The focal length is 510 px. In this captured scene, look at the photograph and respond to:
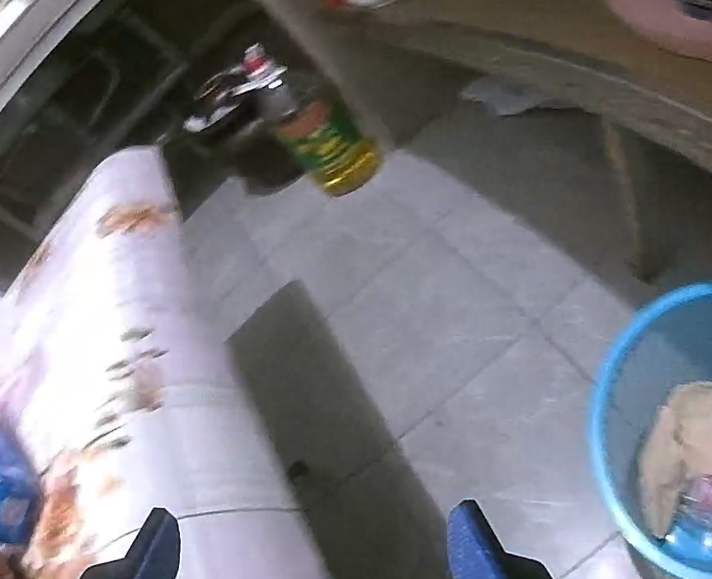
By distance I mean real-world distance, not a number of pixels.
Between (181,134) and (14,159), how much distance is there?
565mm

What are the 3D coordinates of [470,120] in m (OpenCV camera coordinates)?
(0.248, -0.372, 1.040)

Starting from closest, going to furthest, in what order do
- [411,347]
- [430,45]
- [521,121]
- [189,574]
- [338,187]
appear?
[189,574]
[430,45]
[411,347]
[521,121]
[338,187]

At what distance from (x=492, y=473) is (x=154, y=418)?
471 mm

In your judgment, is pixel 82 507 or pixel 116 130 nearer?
pixel 82 507

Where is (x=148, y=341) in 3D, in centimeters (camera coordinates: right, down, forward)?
(-13.4, 3.1, 31.0)

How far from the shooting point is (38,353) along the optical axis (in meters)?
0.381

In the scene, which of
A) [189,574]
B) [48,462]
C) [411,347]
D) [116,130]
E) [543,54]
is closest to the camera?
[189,574]

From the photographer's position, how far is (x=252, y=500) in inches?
9.02

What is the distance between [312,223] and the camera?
1.132 meters

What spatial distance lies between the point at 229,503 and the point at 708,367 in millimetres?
470

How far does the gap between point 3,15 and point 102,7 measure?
555 millimetres

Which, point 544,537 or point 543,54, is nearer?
point 543,54

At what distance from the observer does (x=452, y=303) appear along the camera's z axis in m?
0.788

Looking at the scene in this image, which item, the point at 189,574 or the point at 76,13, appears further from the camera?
the point at 76,13

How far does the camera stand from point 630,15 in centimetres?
33.5

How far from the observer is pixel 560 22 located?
0.428m

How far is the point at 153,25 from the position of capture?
117.4 cm

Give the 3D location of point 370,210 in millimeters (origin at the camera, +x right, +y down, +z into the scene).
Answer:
(32, -164, 1038)

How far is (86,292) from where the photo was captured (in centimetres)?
38.0

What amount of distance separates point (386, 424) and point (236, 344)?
438 millimetres

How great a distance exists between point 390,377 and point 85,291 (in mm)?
496

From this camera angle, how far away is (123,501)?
0.207 metres
